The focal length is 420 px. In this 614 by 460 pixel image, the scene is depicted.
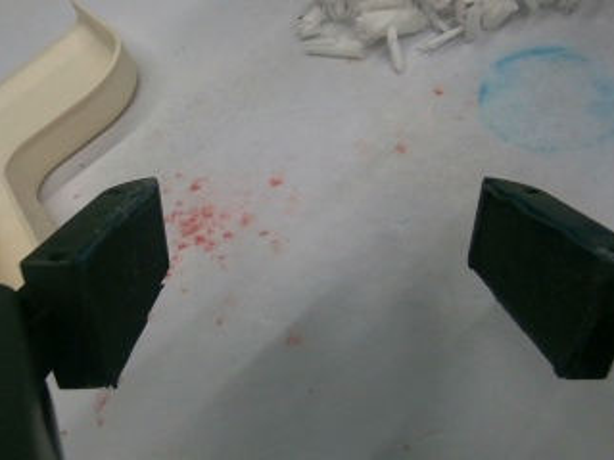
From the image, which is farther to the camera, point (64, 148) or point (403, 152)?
point (64, 148)

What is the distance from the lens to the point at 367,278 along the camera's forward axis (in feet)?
0.410

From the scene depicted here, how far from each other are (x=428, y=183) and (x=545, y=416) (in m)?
0.073

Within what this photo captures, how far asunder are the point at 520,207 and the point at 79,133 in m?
0.177

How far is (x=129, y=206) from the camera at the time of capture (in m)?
0.087

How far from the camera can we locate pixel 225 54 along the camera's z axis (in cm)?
19.7

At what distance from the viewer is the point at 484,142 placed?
0.458 feet

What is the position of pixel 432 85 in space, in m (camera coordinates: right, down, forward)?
(0.047, -0.054, 0.157)

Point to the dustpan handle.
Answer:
(6, 144)

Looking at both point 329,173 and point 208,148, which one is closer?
point 329,173

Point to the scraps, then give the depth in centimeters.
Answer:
[400, 23], 17.7 centimeters

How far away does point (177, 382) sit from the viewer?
122mm

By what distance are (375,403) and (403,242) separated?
0.047 m

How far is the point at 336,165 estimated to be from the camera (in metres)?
0.149

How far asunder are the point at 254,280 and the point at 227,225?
2.5 centimetres

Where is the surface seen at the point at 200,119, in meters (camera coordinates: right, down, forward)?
(-0.046, -0.047, 0.178)

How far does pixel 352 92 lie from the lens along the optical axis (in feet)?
0.542

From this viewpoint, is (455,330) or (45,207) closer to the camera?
(455,330)

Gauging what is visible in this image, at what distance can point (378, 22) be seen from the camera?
17.9 centimetres
